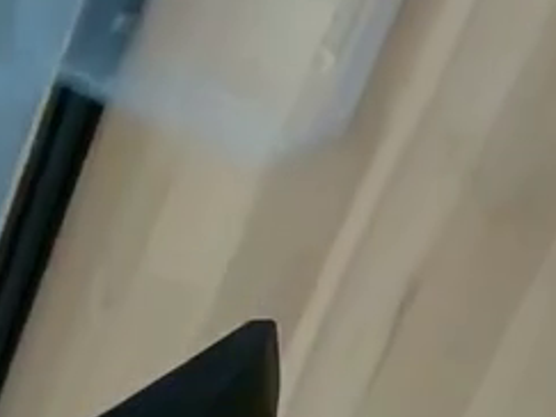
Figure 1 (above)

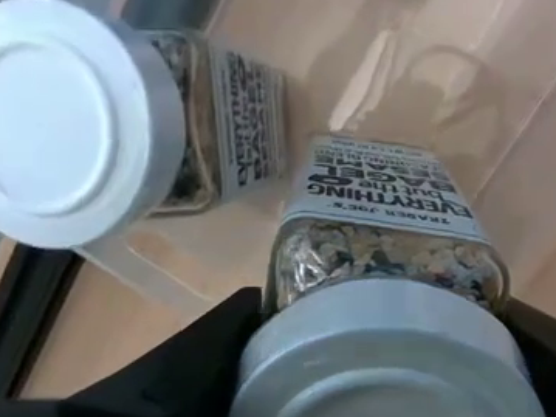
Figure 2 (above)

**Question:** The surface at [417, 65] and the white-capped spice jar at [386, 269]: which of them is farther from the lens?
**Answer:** It would be the surface at [417, 65].

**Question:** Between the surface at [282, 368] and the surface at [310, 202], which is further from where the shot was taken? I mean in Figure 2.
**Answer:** the surface at [310, 202]

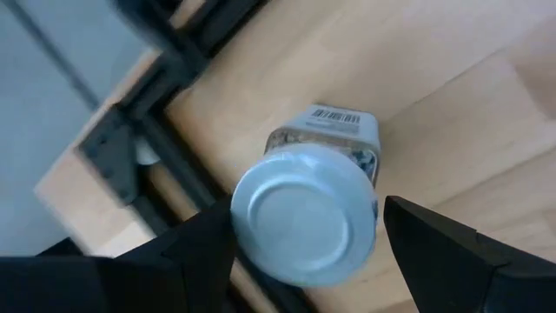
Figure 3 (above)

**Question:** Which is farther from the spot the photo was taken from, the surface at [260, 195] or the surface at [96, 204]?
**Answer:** The surface at [96, 204] is farther.

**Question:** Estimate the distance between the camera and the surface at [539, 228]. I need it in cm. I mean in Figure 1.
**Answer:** I'd estimate 33.1 centimetres.

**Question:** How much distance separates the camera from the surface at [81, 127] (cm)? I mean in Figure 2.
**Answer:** Somewhere near 8.3 centimetres.

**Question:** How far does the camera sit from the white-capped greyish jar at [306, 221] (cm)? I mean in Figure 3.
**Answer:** The camera is 8.0 centimetres from the white-capped greyish jar at [306, 221].

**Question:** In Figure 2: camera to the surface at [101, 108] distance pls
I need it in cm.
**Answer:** Depth: 8.2 centimetres.

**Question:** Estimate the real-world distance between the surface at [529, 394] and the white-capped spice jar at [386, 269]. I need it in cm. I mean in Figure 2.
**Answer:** It's about 2.8 centimetres.

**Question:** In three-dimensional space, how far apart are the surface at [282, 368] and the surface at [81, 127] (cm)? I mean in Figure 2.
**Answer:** That's roughly 5.0 centimetres.

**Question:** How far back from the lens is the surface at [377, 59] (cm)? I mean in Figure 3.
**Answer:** Depth: 16.0 centimetres.

